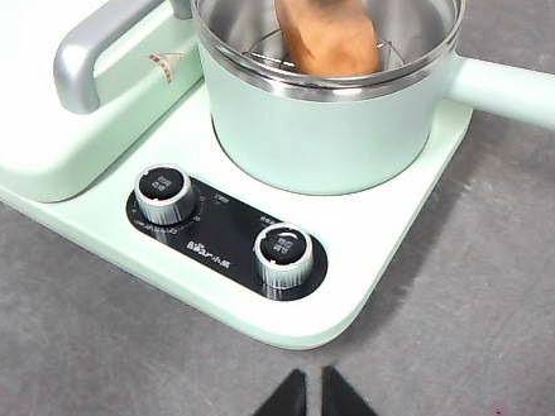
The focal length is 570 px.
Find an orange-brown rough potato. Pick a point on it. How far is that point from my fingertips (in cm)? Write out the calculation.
Where the fingertips would meet: pixel (315, 387), depth ≈ 12.3 cm
Orange-brown rough potato: pixel (328, 28), depth ≈ 33.1 cm
Forward = object depth - fingertip depth = 33.1 - 12.3 = 20.8 cm
Right of the fingertips ≈ 0.9 cm
Down from the fingertips ≈ -15.9 cm
Distance = sqrt(forward^2 + right^2 + down^2) = sqrt(20.8^2 + 0.9^2 + (-15.9)^2) = 26.2 cm
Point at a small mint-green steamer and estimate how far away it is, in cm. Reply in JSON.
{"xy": [305, 133], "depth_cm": 31.7}
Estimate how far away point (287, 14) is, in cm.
34.4
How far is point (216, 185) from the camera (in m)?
0.366
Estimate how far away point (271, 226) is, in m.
0.327
